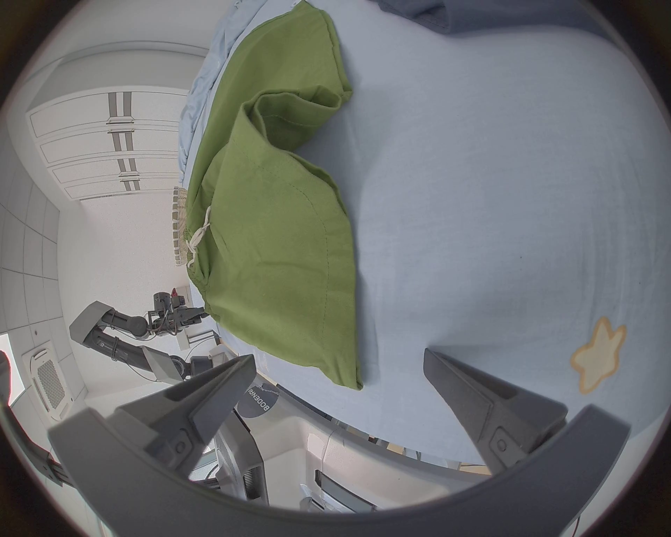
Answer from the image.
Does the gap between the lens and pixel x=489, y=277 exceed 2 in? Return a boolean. true
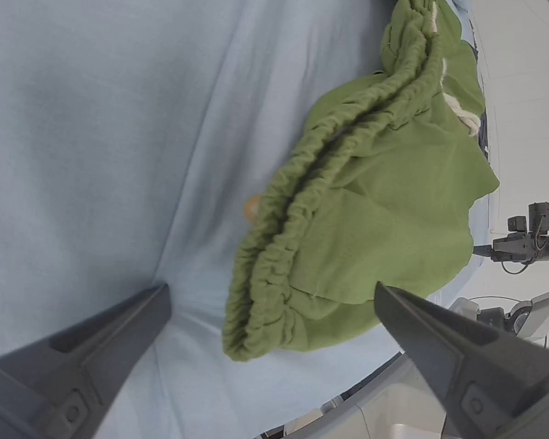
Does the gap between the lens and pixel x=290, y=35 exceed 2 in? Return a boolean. true
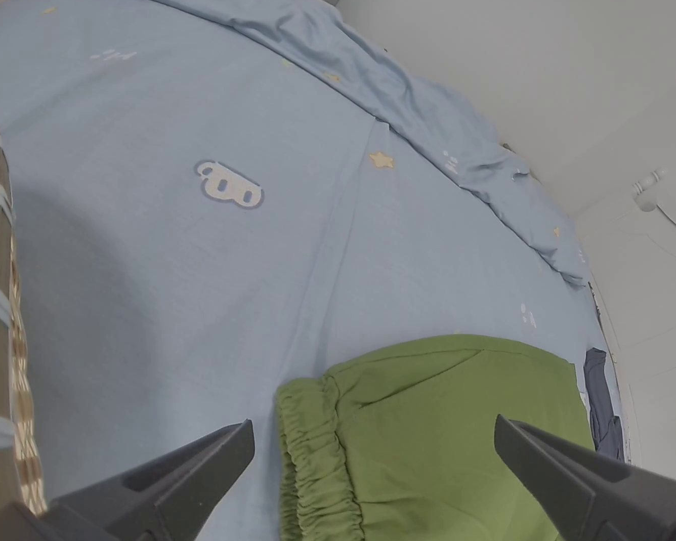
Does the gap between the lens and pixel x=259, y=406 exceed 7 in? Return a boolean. false
